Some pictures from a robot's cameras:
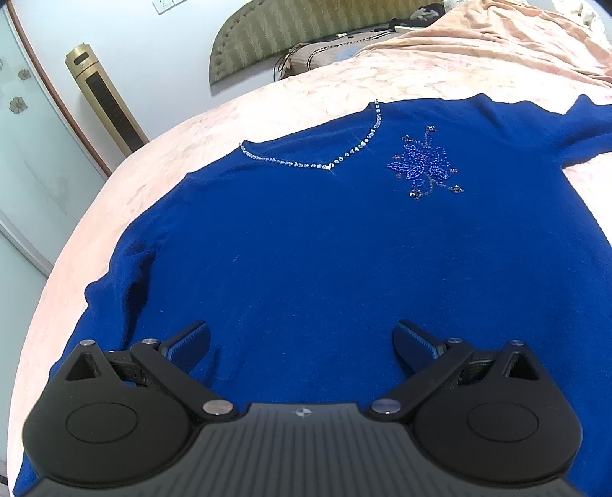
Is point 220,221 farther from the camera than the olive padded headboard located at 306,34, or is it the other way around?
the olive padded headboard located at 306,34
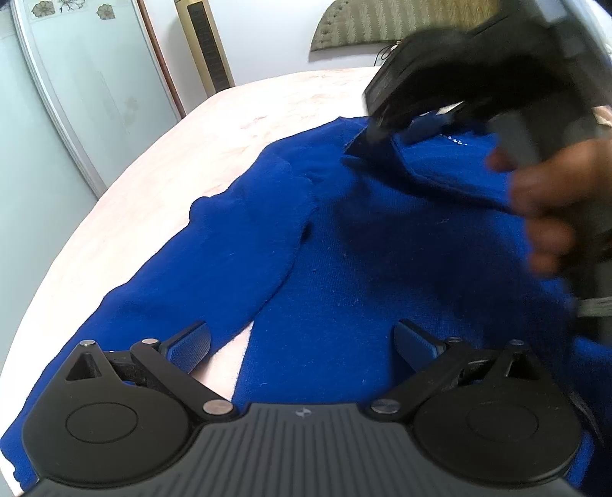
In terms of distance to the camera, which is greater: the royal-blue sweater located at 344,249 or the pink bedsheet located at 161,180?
the pink bedsheet
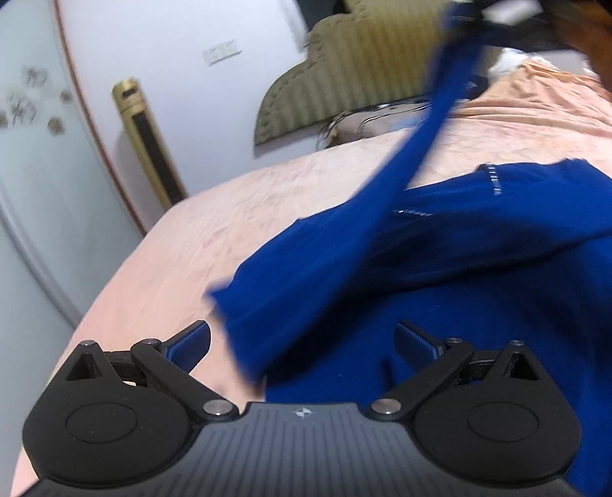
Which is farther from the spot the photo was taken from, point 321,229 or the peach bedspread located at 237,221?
the peach bedspread located at 237,221
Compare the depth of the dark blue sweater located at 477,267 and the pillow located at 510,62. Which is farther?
the pillow
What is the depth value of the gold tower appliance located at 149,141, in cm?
about 99 cm
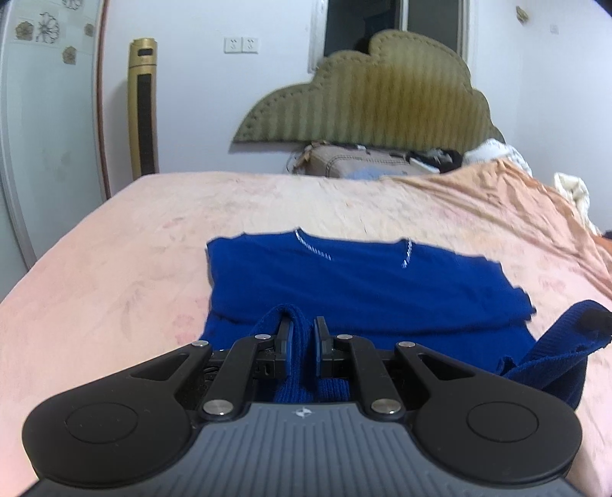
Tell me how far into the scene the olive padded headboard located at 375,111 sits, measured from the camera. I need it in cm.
about 145 cm
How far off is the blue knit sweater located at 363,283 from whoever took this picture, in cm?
about 35 cm
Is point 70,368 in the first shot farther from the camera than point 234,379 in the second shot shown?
no
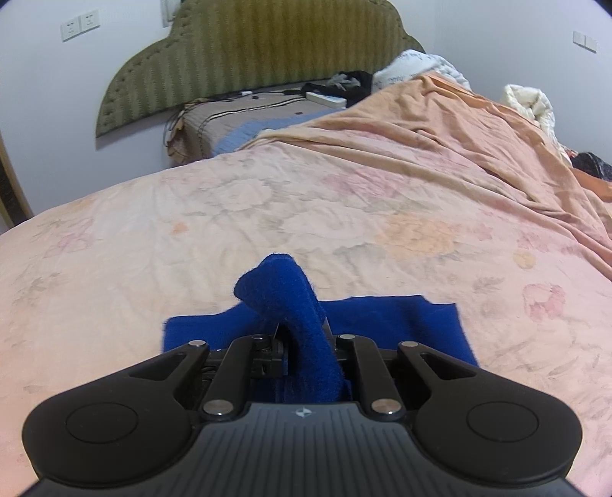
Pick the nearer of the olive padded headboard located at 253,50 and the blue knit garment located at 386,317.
the blue knit garment
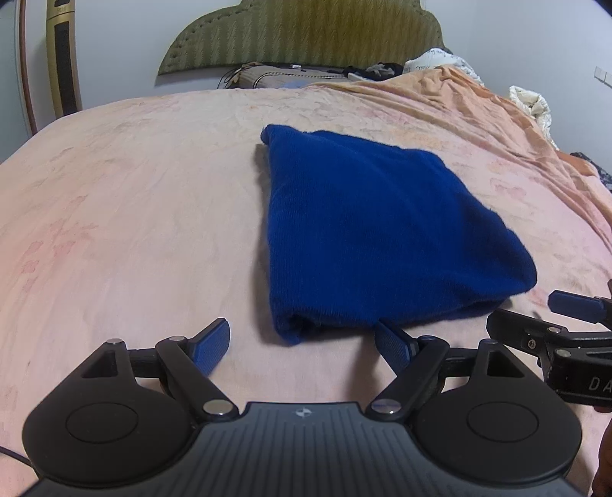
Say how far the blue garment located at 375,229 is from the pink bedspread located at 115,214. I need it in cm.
about 23 cm
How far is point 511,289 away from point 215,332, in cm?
about 21 cm
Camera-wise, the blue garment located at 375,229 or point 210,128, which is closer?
the blue garment located at 375,229
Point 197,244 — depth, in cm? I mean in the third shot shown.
about 41 cm
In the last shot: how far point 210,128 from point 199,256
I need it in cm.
about 28 cm
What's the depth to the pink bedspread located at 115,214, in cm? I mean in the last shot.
about 23 cm
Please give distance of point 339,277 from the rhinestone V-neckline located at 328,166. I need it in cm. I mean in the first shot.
about 13 cm
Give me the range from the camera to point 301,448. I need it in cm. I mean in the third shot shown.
about 5 cm
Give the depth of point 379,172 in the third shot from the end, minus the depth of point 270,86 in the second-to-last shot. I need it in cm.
-19 cm
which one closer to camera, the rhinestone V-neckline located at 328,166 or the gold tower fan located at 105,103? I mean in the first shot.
the rhinestone V-neckline
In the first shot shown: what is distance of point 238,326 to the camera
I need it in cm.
about 19 cm
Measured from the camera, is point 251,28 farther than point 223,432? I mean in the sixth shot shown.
yes
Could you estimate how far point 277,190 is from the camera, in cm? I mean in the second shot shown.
about 21 cm
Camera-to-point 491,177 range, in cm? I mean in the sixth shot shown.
about 38 cm
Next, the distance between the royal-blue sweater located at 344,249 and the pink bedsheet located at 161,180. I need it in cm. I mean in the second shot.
about 28 cm
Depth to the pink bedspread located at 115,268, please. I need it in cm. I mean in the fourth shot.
about 34 cm
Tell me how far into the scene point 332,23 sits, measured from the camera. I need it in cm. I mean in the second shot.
about 99 cm
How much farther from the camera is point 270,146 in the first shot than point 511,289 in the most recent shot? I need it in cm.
17 cm
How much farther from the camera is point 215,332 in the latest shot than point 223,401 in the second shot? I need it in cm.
6 cm
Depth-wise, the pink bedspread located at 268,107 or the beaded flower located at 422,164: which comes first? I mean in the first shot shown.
the beaded flower
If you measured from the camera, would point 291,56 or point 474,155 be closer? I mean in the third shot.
point 474,155
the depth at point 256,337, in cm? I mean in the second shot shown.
about 16 cm
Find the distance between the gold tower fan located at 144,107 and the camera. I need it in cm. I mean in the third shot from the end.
about 96 cm
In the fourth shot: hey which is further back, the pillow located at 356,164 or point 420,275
the pillow located at 356,164
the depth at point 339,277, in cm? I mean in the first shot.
about 19 cm
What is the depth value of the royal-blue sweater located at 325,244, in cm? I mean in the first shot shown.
about 21 cm
